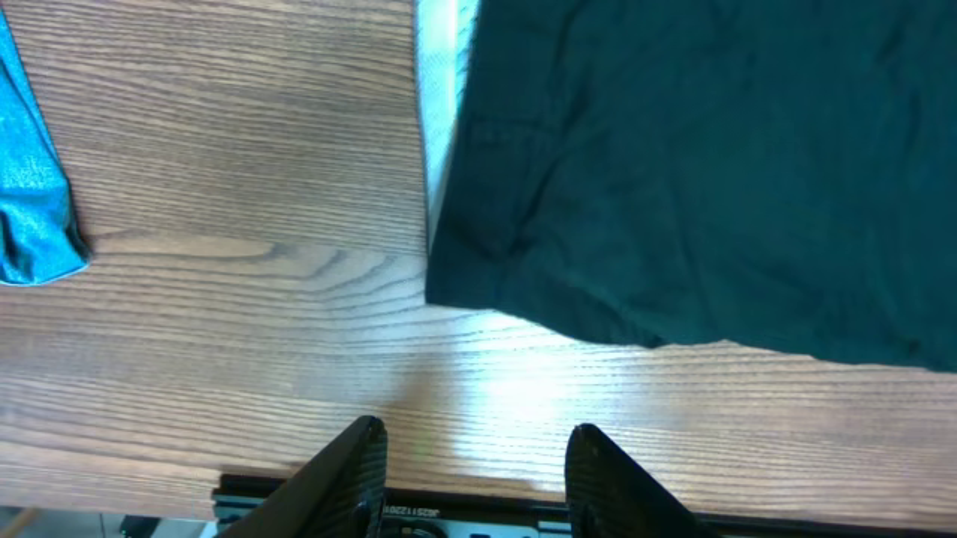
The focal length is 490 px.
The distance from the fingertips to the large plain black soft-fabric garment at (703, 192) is 0.239 meters.
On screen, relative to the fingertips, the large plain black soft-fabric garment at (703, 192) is higher.
